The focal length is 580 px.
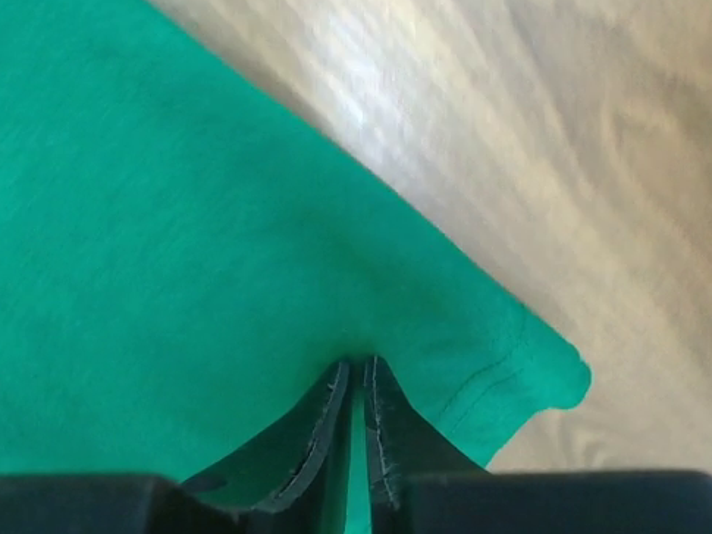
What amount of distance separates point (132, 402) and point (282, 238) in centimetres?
5.8

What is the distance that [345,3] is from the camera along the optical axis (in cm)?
12.3

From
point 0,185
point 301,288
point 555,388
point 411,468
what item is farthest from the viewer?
point 555,388

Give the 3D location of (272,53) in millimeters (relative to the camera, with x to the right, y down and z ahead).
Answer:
(-17, -44, 123)

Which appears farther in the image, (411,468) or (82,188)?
(82,188)

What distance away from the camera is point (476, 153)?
0.140 m

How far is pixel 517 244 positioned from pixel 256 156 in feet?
0.230

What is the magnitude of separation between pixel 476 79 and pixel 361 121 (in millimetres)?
28

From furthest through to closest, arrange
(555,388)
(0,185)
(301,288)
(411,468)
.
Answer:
(555,388)
(301,288)
(0,185)
(411,468)

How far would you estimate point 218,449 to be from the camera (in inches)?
6.15

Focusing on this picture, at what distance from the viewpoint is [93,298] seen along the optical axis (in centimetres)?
13.6

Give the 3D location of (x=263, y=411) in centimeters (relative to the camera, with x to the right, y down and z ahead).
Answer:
(-2.5, 3.9, 15.5)

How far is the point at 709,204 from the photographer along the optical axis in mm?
158

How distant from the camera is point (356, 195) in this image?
0.447 ft

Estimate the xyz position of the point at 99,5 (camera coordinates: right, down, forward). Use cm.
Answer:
(-4.9, -5.0, 11.3)

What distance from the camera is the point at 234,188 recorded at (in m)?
0.131

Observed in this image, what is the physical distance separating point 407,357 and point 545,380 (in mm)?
43

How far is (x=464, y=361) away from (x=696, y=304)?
2.96 inches

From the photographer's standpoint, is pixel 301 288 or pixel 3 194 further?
pixel 301 288

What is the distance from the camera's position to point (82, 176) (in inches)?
4.91

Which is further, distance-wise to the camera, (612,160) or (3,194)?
(612,160)

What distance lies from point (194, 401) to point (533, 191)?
0.102 m

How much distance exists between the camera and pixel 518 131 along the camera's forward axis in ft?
0.459
